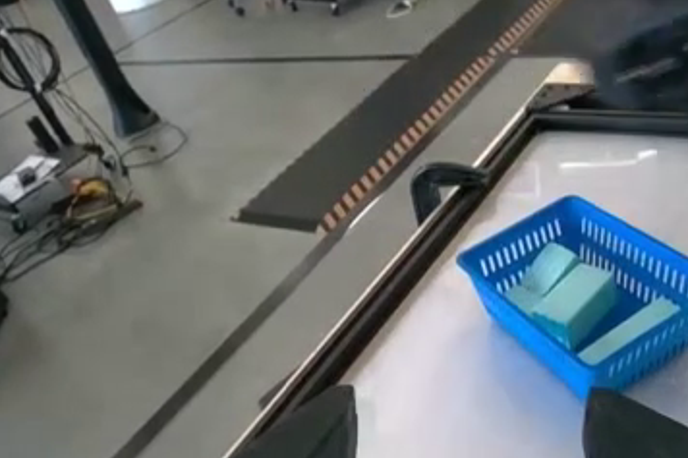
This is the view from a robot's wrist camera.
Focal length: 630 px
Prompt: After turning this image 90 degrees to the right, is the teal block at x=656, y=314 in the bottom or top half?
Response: bottom

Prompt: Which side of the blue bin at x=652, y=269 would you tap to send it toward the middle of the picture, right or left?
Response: right

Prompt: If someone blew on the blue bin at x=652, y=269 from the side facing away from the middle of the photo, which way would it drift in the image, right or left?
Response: left

